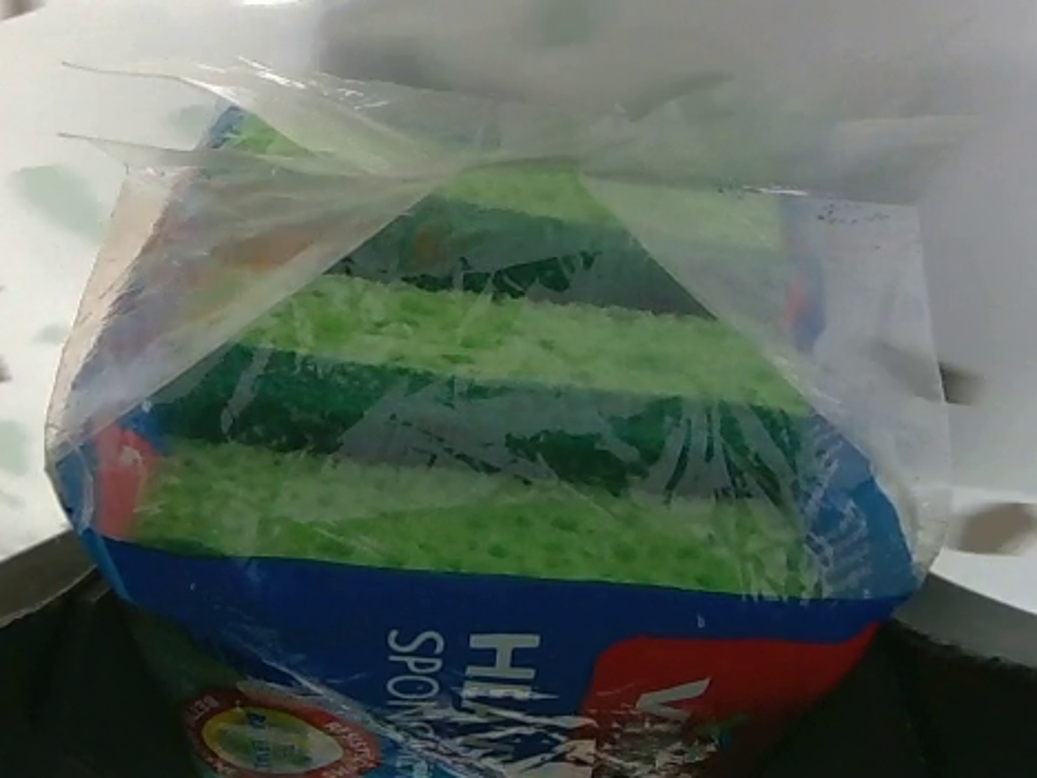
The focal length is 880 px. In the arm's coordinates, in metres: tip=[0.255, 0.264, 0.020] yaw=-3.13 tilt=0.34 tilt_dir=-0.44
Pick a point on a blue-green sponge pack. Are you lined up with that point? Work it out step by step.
Blue-green sponge pack: pixel (497, 477)
Going straight down, the gripper lands at: (461, 461)
Offset right in the picture ≈ 0.021 m
Offset up in the picture ≈ 0.058 m
Picture right, in the arm's axes = (cos(yaw), sin(yaw)) = (cos(-3.13), sin(-3.13)) = (-1.000, -0.012)
Picture up, in the arm's axes = (-sin(yaw), cos(yaw)) = (0.012, -1.000)
Move = offset right * picture right + offset up * picture up = 0.021 * (-1.000, -0.012) + 0.058 * (0.012, -1.000) = (-0.020, -0.058) m
New position = tip + move = (0.255, 0.264) + (-0.020, -0.058) = (0.235, 0.206) m
Length of the move = sqrt((-0.020)^2 + (-0.058)^2) = 0.061 m
Lined up (within 0.02 m)? 0.061 >= 0.02, so no
